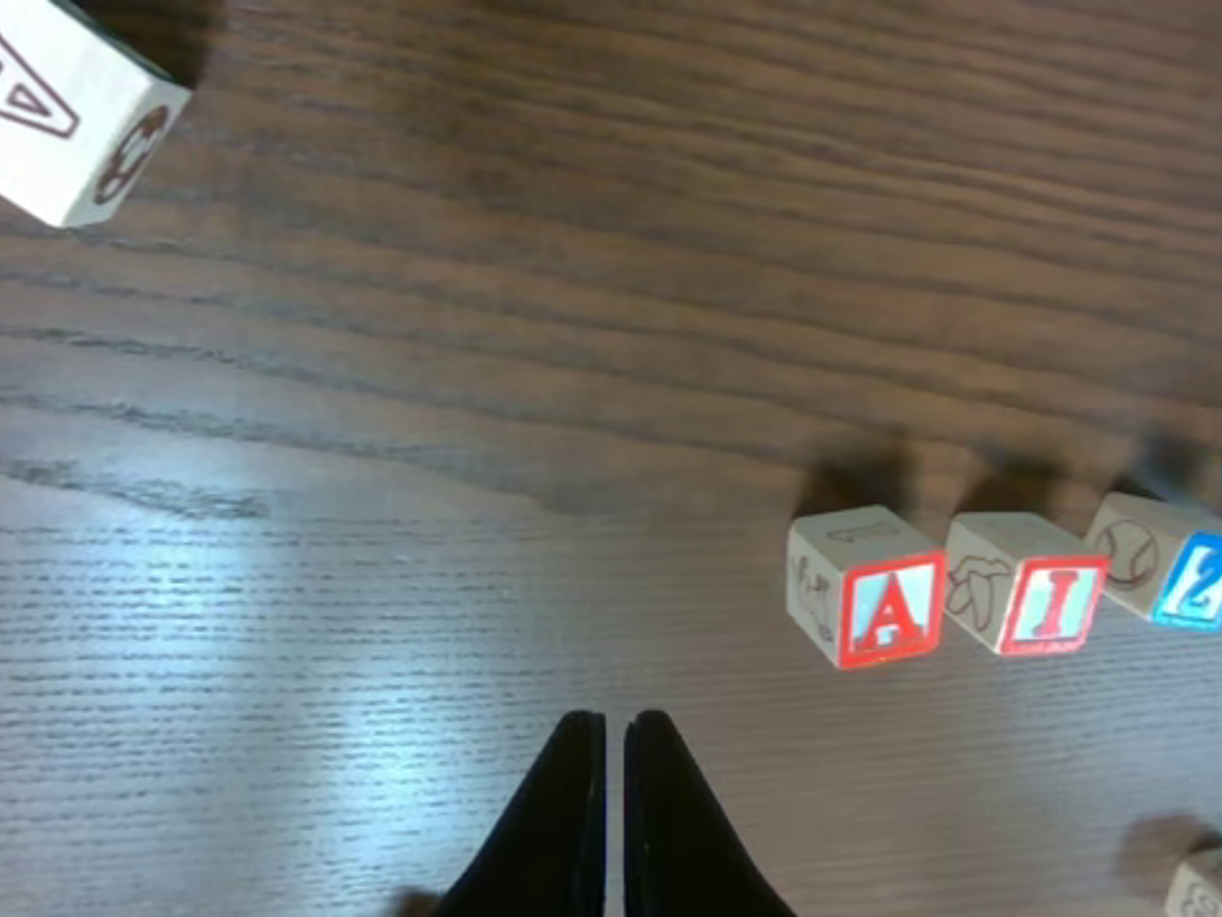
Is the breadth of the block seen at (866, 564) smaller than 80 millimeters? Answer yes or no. yes
